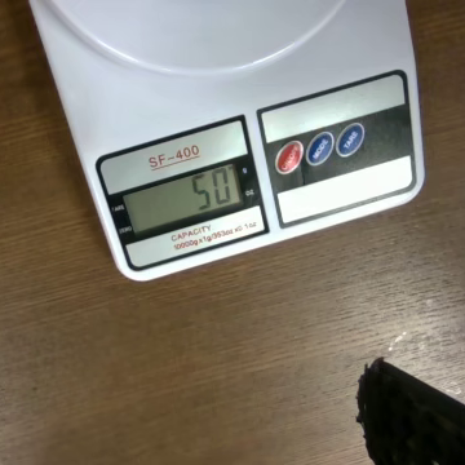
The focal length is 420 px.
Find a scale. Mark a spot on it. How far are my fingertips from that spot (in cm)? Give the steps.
Where the fingertips would meet: pixel (167, 382), depth ≈ 9.5 cm
Scale: pixel (196, 78), depth ≈ 16.9 cm
Forward = object depth - fingertip depth = 16.9 - 9.5 = 7.4 cm
Right of the fingertips ≈ 1.1 cm
Down from the fingertips ≈ -9.7 cm
Total distance = √(forward² + right² + down²) = √(7.4² + 1.1² + (-9.7)²) = 12.2 cm
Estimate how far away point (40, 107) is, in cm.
19.9
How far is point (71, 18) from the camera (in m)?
0.160
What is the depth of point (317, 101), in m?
0.184
